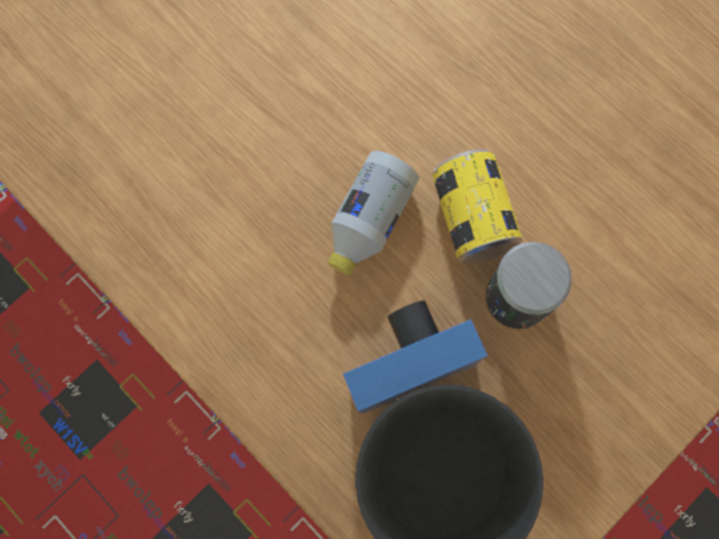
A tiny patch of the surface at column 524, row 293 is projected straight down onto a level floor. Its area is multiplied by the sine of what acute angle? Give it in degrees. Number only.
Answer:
90
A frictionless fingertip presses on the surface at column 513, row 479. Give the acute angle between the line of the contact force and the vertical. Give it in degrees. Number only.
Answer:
80
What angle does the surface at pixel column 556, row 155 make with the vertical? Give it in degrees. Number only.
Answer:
90
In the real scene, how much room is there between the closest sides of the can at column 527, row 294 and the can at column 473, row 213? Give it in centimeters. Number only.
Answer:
1.3
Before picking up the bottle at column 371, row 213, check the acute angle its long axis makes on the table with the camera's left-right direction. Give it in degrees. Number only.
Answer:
62
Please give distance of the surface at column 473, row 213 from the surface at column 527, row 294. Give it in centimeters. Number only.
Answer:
11.3
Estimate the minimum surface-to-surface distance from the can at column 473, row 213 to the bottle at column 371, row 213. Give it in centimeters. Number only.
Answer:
1.5
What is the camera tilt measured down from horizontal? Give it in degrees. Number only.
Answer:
77
